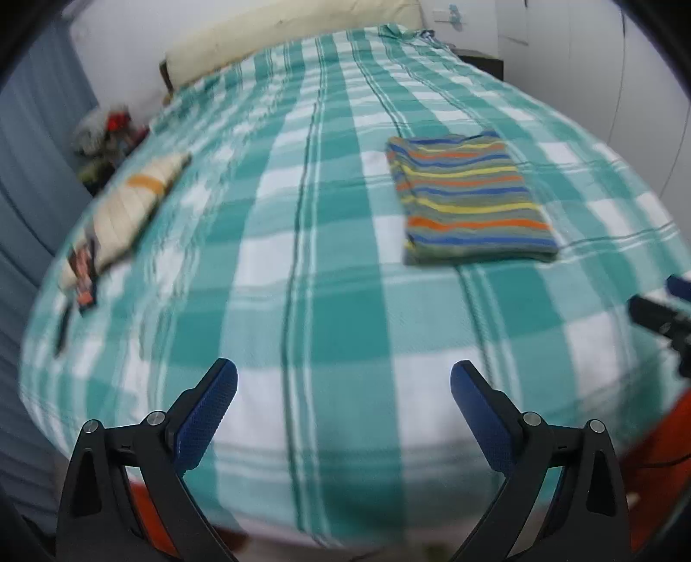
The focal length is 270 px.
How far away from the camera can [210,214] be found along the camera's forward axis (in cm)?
39.3

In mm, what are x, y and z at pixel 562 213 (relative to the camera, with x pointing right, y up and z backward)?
(305, 99, -262)

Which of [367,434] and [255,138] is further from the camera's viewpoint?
[255,138]

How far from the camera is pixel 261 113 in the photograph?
2.327 ft

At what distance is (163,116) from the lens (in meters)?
1.112

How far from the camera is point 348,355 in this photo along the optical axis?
22.5 cm

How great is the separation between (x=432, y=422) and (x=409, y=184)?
0.277 metres

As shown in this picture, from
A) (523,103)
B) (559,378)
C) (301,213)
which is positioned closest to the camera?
(559,378)

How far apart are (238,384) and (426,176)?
13.19 inches

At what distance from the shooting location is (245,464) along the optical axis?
0.617 feet

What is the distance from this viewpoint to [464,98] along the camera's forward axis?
509 millimetres

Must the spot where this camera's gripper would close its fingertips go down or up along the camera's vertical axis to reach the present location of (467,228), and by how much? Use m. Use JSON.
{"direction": "up", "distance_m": 0.095}

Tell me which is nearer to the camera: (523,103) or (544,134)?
(544,134)

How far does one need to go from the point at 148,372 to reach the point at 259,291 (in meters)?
0.177

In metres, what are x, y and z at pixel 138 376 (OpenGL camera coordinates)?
(-0.254, -0.114, -0.245)

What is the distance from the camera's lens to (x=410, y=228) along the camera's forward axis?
10.36 inches

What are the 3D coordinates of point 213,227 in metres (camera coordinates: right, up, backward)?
(-0.200, 0.090, -0.371)

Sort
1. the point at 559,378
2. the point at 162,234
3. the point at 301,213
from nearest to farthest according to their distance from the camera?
the point at 559,378 → the point at 301,213 → the point at 162,234

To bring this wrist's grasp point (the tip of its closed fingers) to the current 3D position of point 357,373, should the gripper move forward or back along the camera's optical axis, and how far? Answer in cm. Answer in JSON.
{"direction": "forward", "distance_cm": 8.5}

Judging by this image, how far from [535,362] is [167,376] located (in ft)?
1.226

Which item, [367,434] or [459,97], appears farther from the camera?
[459,97]

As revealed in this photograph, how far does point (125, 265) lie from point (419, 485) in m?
0.565

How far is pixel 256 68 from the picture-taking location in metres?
1.011

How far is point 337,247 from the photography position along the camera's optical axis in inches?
11.58

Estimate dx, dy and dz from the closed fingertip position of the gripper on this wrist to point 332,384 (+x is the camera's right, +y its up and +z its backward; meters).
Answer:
(-0.008, -0.050, -0.084)

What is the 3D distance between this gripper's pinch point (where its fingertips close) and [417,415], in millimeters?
108

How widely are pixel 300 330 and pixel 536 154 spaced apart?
48.3cm
